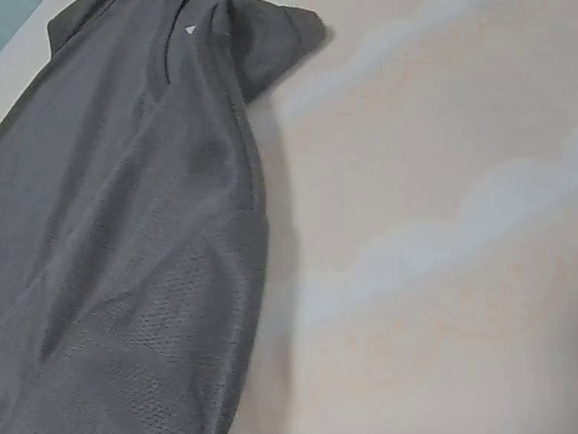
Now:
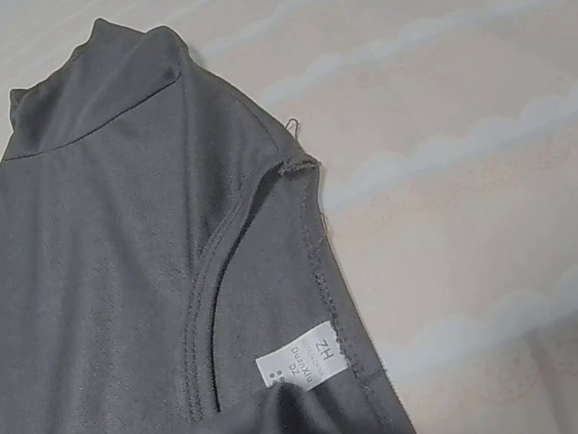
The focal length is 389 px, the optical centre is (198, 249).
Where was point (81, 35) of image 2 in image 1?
hidden
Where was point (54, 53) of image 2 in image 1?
hidden
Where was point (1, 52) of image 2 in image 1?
[33, 53]
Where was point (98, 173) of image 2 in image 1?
[103, 75]
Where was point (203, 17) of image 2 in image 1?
out of view
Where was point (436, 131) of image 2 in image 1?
out of view
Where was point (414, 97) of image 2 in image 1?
out of view
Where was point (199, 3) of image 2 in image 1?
out of view
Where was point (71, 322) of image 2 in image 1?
[79, 175]
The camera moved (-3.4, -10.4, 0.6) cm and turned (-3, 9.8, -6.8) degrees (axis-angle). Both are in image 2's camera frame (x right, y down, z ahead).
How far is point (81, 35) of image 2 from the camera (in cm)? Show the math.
In image 1: hidden, so can't triangulate
Depth by eye ≈ 38.6 cm
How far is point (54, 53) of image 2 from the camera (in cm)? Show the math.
In image 1: hidden, so can't triangulate
Depth by eye ≈ 39.8 cm
